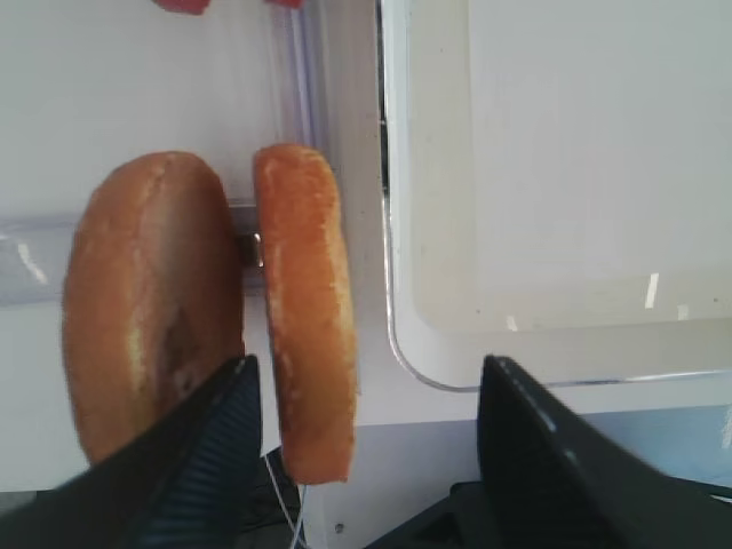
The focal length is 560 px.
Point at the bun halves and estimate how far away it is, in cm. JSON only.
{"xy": [304, 309], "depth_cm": 11.6}
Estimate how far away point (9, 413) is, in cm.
23.7
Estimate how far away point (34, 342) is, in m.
0.22
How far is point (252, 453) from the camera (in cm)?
11.0
